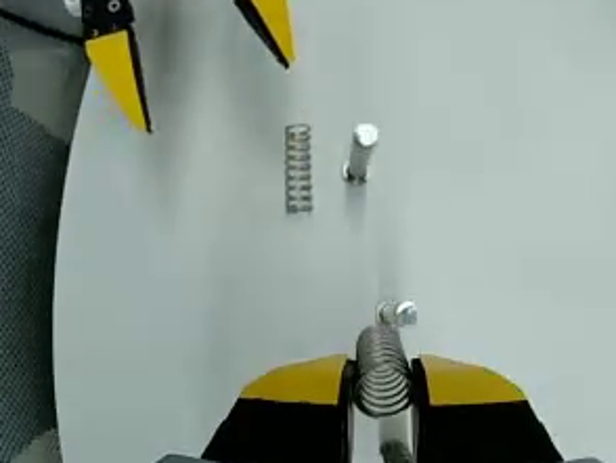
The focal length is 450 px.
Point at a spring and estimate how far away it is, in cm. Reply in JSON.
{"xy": [296, 133], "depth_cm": 27.0}
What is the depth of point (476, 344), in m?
0.238
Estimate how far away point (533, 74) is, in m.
0.307
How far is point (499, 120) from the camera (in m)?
0.290
